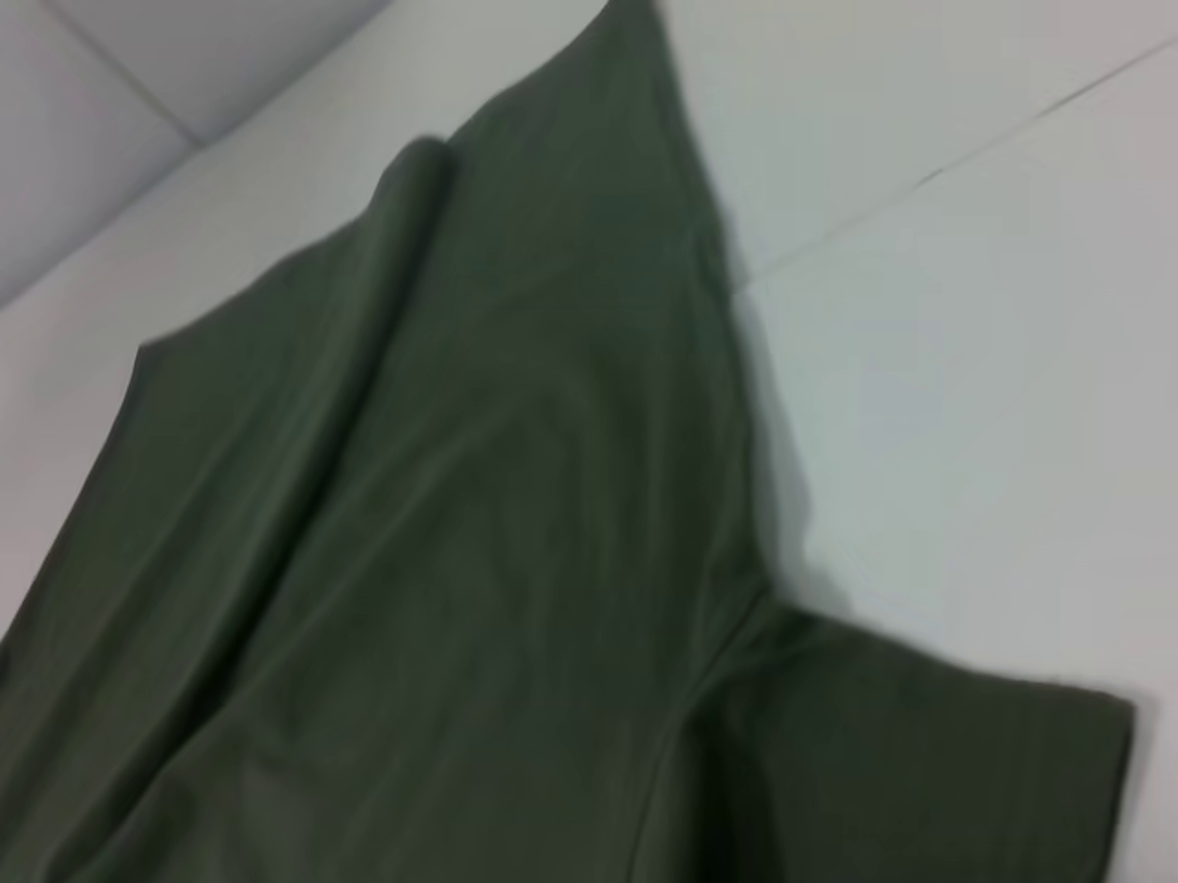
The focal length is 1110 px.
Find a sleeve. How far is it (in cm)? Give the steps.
Location: (877, 762)
Opposite edges: (704, 730), (1116, 812)
Size in the image = √((1116 − 704)² + (812 − 730)²) = 420 px
Physical size ≈ 9.8 cm
Distance = focal length × physical size ÷ size in the image = 1110 × 9.8 ÷ 420 = 25.9 cm
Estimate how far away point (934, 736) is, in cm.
25.1
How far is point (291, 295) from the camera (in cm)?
65.9
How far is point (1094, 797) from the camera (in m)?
0.223
